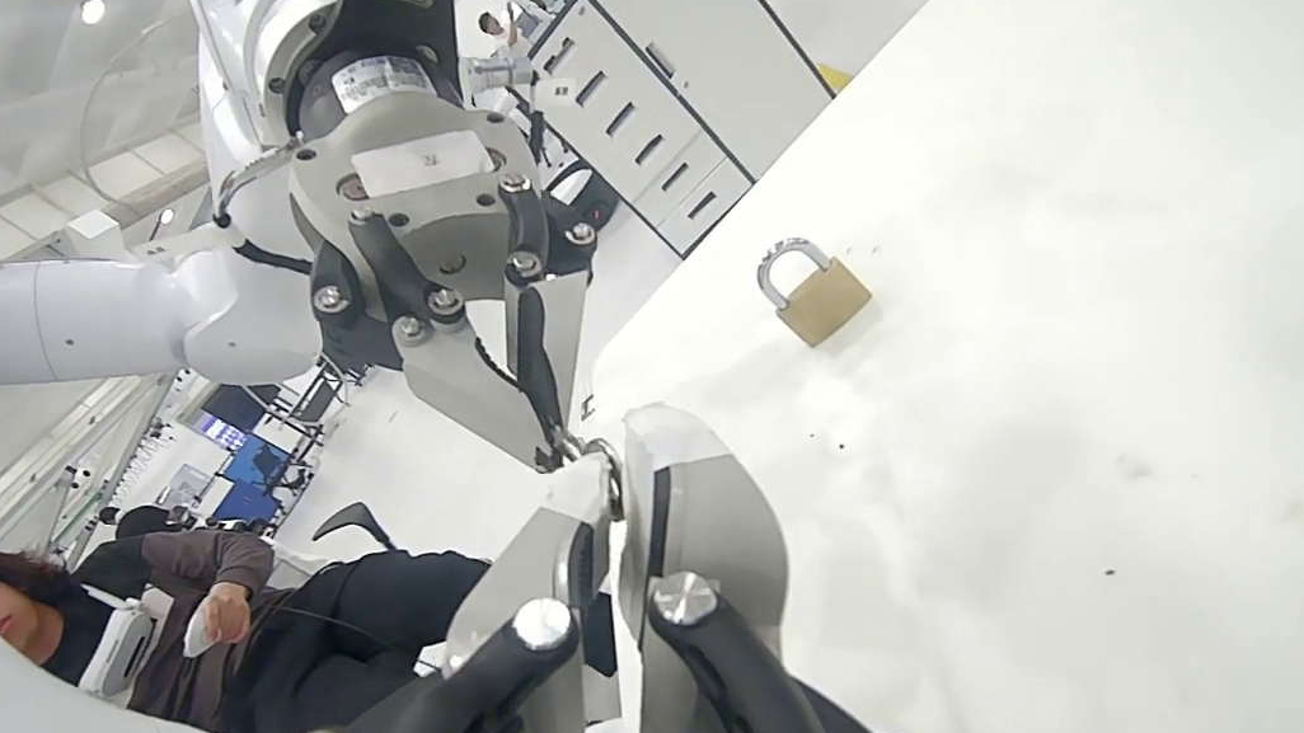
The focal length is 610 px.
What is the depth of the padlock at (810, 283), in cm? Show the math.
True size: about 4.3 cm
Edges: (779, 315), (835, 259)
Apparent size = sqrt((835 - 779)^2 + (315 - 259)^2) = 79 px
Depth = focal length * true size / apparent size = 610 * 4.3 / 79 = 33.2 cm
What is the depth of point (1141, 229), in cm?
22.7
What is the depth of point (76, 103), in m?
4.445
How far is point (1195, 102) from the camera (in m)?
0.233
